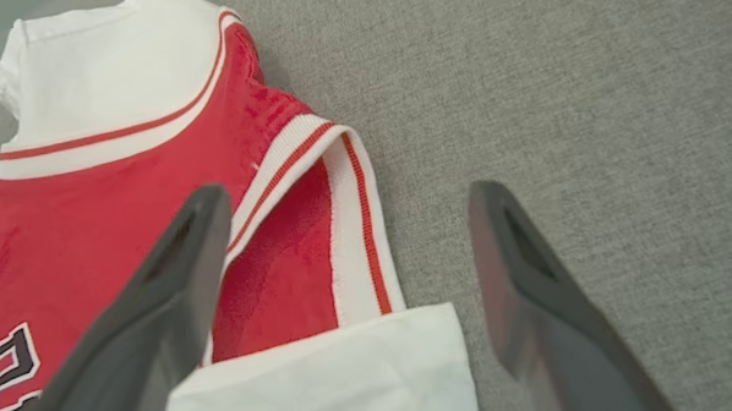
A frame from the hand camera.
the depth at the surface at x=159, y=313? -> Roughly 7.7 cm from the viewpoint.
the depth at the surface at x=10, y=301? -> Roughly 24.7 cm from the viewpoint.
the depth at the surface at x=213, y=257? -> Roughly 9.3 cm from the viewpoint.
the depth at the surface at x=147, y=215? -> Roughly 23.6 cm from the viewpoint.
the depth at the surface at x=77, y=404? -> Roughly 6.5 cm from the viewpoint.
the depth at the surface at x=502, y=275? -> Roughly 8.9 cm from the viewpoint.
